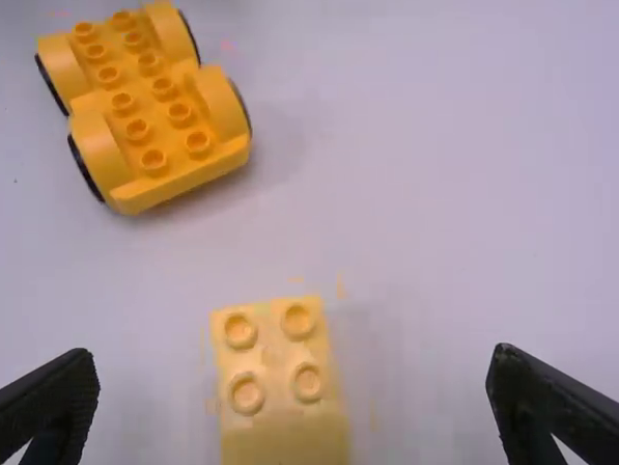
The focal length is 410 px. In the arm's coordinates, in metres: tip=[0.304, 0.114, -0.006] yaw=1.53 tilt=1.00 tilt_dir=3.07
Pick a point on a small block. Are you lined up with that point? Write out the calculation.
Small block: pixel (279, 435)
Spot straight below the gripper: (290, 375)
Gap right in the image: about -0.002 m
Gap up in the image: about -0.013 m
Image right, in the arm's axes = (cos(yaw), sin(yaw)) = (cos(1.53), sin(1.53)) = (0.041, 0.999)
Image up, in the arm's axes = (-sin(yaw), cos(yaw)) = (-0.999, 0.041)
Move = gap right * image right + gap up * image up = -0.002 * (0.041, 0.999) + (-0.013) * (-0.999, 0.041) = (0.013, -0.003) m
Goal = tip + move = (0.304, 0.114) + (0.013, -0.003) = (0.317, 0.111) m
Length of the move = sqrt(0.013^2 + (-0.003)^2) = 0.013 m
Lined up (within 0.02 m)? 0.013 < 0.02, so yes
